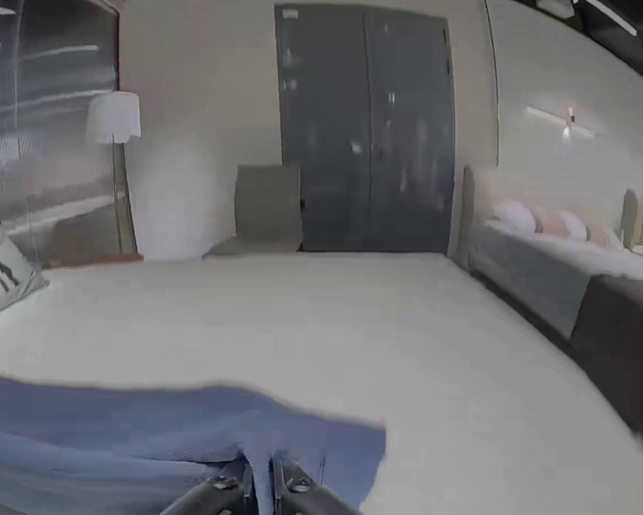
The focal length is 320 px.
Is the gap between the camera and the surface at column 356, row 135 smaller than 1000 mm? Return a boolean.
false

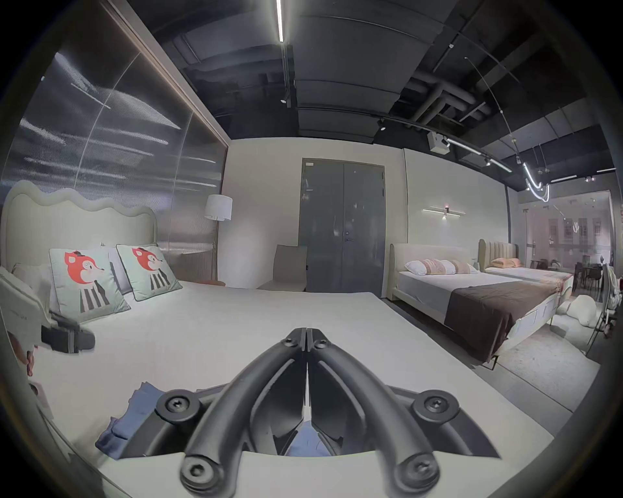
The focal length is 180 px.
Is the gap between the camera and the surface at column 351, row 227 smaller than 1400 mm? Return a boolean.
false

